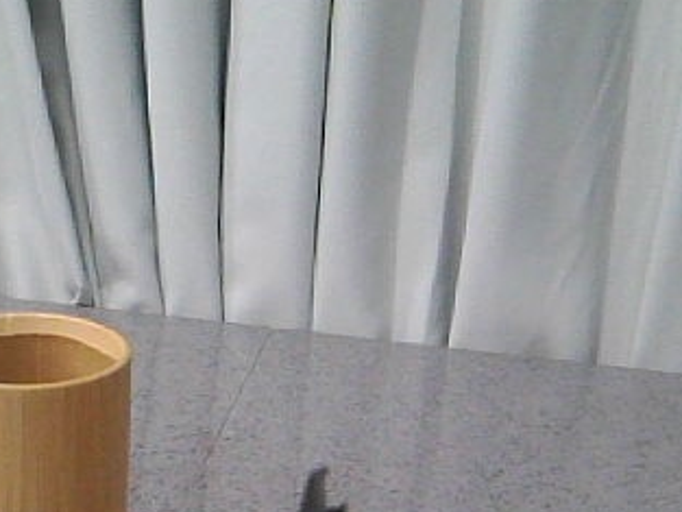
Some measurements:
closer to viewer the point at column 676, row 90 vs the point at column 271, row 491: The point at column 271, row 491.
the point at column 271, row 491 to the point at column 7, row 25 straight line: 41.1 cm.
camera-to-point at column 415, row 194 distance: 82.0 cm.
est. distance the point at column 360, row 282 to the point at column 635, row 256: 20.4 cm.
